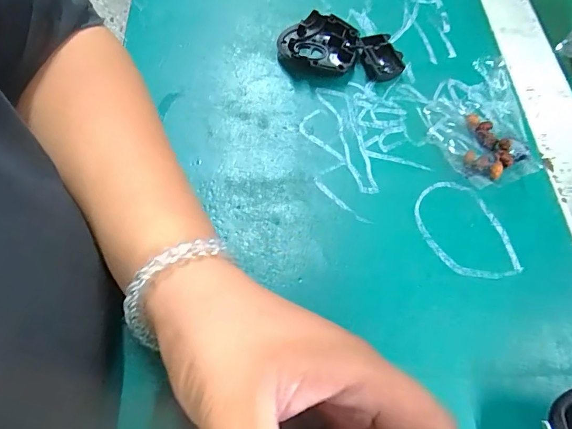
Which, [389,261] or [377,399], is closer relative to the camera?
[377,399]

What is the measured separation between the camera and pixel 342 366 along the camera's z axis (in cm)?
14.8

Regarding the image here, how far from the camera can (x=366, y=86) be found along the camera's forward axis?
1.040 ft

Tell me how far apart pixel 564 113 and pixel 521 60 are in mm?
57

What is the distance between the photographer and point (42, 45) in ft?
0.716

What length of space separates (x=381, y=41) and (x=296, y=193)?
0.478 feet

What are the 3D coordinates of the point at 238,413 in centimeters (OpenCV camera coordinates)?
(-1.5, 6.2, 12.8)

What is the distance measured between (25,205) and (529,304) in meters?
0.264

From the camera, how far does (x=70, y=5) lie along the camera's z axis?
0.234 meters

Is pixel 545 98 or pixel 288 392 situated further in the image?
pixel 545 98

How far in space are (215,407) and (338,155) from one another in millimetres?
198

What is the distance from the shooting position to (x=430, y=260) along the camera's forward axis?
0.845 ft

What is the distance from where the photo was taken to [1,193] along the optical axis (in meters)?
0.152

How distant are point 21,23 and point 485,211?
0.942ft

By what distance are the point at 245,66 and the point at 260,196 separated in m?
0.118

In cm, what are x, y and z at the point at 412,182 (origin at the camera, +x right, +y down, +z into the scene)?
(8.3, -2.1, 27.9)

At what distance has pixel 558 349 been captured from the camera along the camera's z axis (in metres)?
0.235

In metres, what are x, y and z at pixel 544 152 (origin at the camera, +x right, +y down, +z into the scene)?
(0.176, -0.043, 0.296)

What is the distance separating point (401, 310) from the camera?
0.811ft

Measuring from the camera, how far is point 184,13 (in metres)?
0.354

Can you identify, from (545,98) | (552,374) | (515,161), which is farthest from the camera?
(545,98)

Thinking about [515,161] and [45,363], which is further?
[515,161]

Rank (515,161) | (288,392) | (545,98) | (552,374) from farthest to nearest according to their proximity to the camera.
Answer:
(545,98)
(515,161)
(552,374)
(288,392)
